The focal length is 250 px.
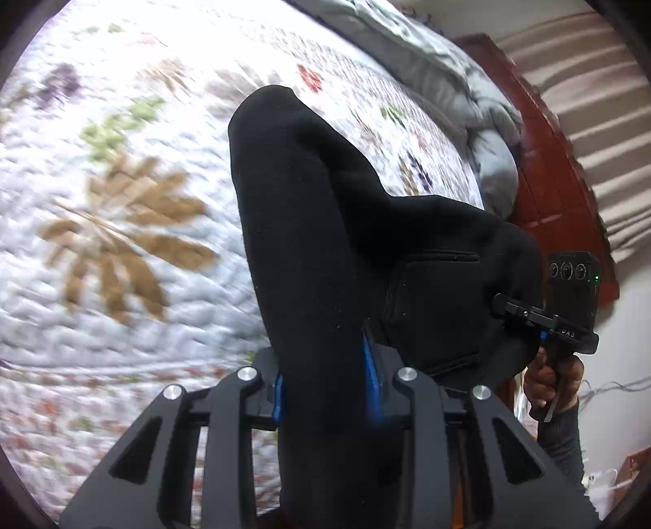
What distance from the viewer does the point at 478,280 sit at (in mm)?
194

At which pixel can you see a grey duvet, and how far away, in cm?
(480, 134), 72.3 cm

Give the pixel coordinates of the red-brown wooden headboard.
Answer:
(558, 195)

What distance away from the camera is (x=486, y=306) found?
0.20 meters

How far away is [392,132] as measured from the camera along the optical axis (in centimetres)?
43.5

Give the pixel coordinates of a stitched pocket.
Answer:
(431, 309)

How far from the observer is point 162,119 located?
0.16 meters

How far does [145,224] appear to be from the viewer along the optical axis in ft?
0.47

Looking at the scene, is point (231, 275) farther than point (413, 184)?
No

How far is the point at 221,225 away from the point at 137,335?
0.345 ft

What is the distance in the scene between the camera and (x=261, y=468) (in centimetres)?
14.5

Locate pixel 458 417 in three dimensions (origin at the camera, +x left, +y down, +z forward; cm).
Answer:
(-4.2, 4.9, 6.2)

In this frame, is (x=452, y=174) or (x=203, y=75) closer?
(x=203, y=75)

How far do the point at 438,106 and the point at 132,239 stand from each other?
0.90m

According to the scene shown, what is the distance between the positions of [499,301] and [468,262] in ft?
0.20

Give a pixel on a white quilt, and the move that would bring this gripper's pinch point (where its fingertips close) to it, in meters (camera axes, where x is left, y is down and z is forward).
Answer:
(122, 204), offset (0.149, -0.081, 0.002)

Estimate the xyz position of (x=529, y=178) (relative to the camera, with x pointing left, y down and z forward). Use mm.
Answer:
(-990, -433, 866)

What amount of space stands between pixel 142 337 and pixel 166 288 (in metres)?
0.04

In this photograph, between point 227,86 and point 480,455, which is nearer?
point 480,455

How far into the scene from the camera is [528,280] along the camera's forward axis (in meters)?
0.19

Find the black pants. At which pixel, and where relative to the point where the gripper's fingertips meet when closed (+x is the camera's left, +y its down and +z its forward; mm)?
[334, 244], offset (-4, -45, -13)

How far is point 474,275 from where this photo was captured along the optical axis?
0.630ft
